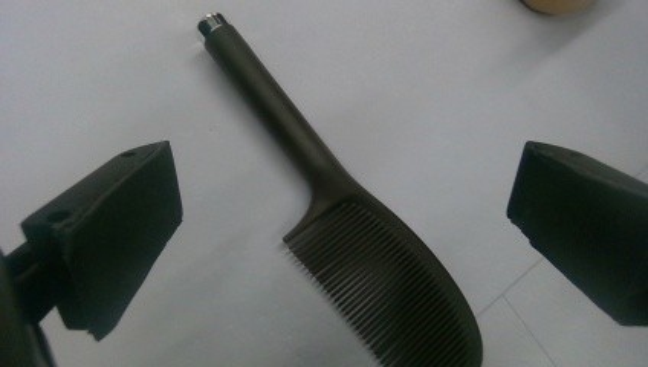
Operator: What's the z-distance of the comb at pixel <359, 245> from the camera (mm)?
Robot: Somewhere near 162 mm.
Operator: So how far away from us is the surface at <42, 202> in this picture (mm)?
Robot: 148 mm from the camera.
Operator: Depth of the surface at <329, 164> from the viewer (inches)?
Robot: 6 in or so.
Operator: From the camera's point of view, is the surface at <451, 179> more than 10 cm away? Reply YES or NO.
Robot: YES
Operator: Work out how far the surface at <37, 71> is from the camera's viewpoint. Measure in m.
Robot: Roughly 0.16 m.
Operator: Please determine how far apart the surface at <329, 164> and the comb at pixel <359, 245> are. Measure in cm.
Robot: Estimated: 4 cm.
